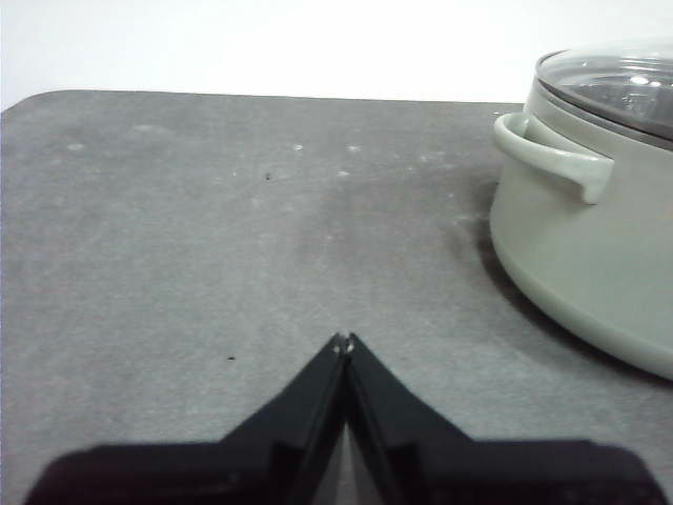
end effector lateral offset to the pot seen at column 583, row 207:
12.3 centimetres to the right.
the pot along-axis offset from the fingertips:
12.5 centimetres.
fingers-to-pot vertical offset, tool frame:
0.7 centimetres up.
